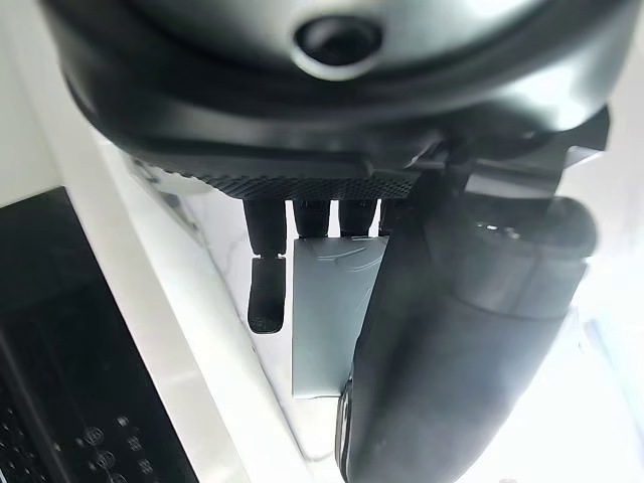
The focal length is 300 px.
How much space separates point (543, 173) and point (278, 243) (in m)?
0.120

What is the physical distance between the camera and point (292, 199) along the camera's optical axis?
0.118 m

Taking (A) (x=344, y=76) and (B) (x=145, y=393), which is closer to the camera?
(A) (x=344, y=76)

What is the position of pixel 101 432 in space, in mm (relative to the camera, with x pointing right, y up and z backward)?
(-214, -162, -274)

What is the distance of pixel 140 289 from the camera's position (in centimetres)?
27.9

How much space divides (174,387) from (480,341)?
298mm

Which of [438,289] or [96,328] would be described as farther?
[96,328]

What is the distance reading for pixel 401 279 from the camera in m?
0.066

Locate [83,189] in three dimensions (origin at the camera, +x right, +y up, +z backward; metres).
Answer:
(-0.245, 0.063, -0.293)

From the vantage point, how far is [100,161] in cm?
28.5

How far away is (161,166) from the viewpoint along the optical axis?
60mm

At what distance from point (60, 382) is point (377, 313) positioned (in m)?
0.344

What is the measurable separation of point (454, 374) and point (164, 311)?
10.91 inches

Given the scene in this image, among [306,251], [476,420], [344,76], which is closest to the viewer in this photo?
[344,76]

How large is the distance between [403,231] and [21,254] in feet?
1.234

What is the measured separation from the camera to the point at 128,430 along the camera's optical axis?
27.9 cm

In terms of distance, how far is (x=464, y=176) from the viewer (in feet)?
0.175

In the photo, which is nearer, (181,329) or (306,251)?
(306,251)

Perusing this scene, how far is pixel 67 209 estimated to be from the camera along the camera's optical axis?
29.2 cm

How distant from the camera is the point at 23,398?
0.267 m

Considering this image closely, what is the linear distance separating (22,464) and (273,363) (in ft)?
1.172

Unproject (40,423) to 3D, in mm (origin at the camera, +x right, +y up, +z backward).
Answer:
(-265, -151, -267)

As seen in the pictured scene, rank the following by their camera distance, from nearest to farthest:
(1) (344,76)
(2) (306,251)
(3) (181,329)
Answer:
(1) (344,76)
(2) (306,251)
(3) (181,329)
